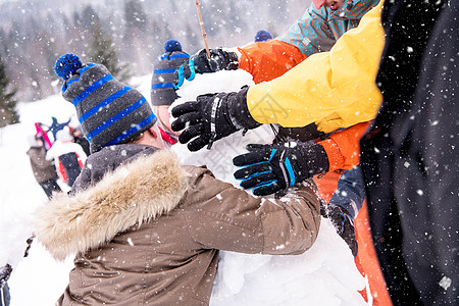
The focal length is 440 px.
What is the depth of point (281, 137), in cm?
122.1
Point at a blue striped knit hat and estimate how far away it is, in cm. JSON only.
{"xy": [103, 103], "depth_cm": 126.9}
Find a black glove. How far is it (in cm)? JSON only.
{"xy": [278, 166], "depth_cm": 107.1}
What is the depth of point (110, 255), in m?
0.972
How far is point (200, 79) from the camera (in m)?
1.115
